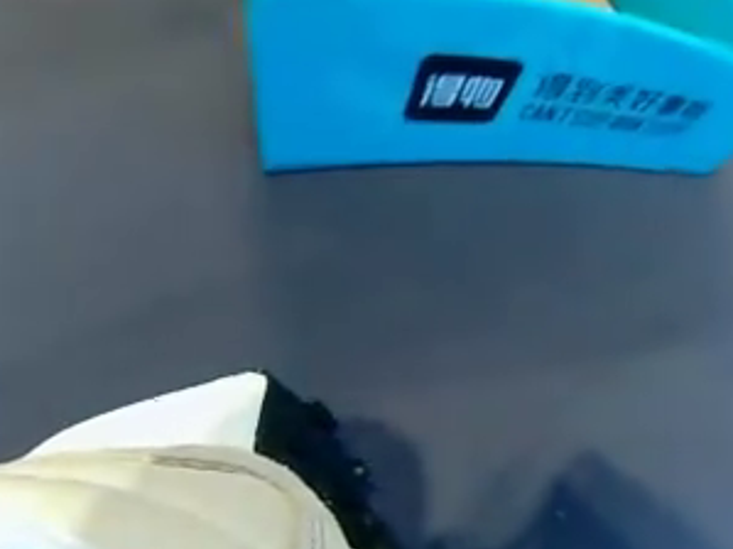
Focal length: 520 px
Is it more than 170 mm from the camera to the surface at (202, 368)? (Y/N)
Y
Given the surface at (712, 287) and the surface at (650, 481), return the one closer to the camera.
The surface at (650, 481), I think.
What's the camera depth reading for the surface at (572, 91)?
It's roughly 270 mm from the lens.
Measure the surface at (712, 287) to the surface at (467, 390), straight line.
Straight line: 227 mm.
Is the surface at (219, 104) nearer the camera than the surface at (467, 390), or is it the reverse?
the surface at (467, 390)
